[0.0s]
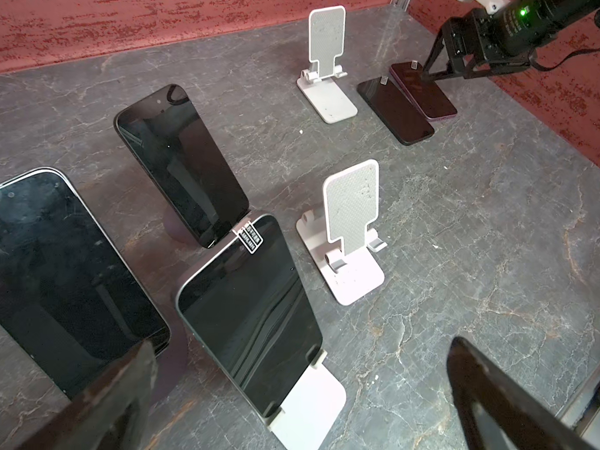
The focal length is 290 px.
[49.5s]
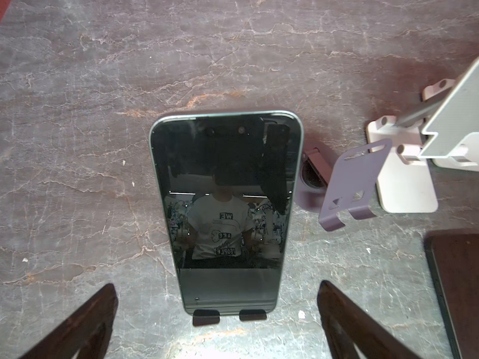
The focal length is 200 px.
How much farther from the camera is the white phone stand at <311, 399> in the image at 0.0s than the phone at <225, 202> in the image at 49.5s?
0.161 m
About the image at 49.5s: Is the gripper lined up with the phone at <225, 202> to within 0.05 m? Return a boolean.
true
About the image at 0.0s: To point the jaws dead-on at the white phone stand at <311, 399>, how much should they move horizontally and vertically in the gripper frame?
right: 0.011 m; down: 0.195 m
